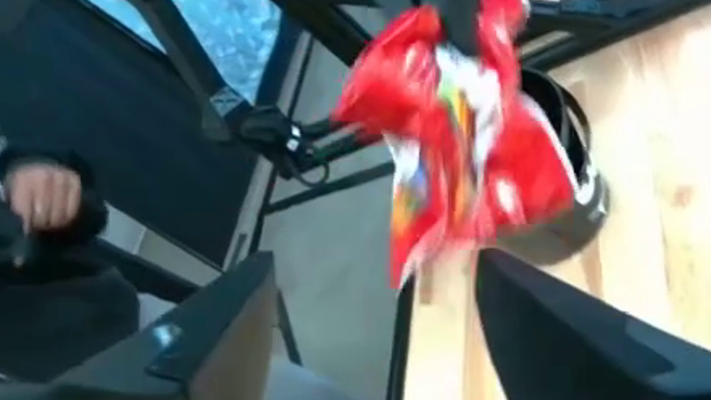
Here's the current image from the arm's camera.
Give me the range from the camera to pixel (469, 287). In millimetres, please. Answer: 498 mm.
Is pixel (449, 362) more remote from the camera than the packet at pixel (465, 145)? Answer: Yep.
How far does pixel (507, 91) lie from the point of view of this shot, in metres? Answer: 0.119 m.
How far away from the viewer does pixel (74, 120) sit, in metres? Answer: 2.101 m.
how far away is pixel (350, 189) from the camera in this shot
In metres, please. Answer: 2.171 m.
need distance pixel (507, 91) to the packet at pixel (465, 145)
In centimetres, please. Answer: 1.9 cm.
